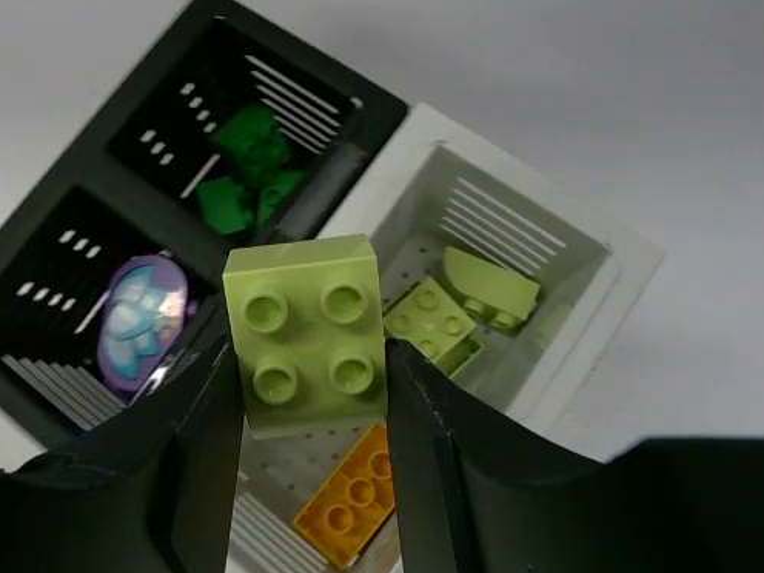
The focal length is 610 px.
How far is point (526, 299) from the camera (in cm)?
28.6
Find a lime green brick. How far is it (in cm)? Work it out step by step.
Location: (304, 299)
Endpoints: (296, 244), (320, 429)
Span in pixels = sqrt((320 - 296)^2 + (429 - 244)^2) = 187 px
Real span: about 4.2 cm
Distance = focal length * real span / span in pixels = 610 * 4.2 / 187 = 13.7 cm
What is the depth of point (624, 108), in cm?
36.5
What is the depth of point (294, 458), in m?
0.312
